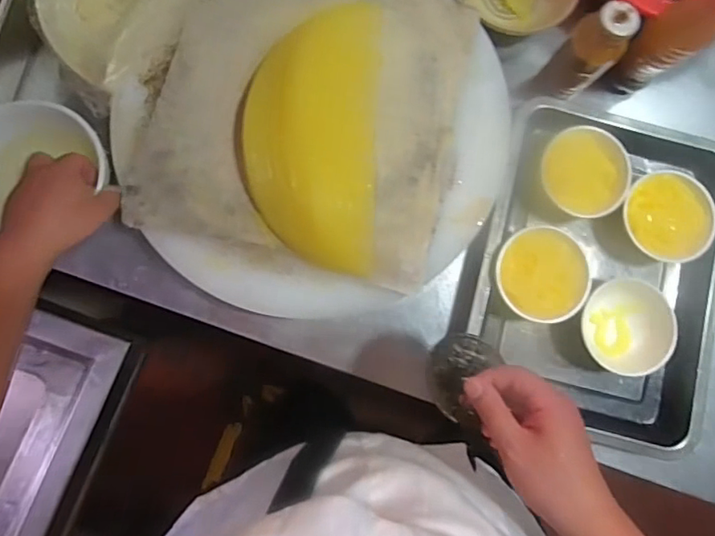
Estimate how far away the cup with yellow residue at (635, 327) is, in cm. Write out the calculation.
Edges: (628, 278), (628, 377)
Real size ≈ 11.9 cm
Size in the image = 377 - 278 = 99 px
Focal length ≈ 530 px
Depth = focal length × real size / size in the image = 530 × 11.9 / 99 = 63.7 cm
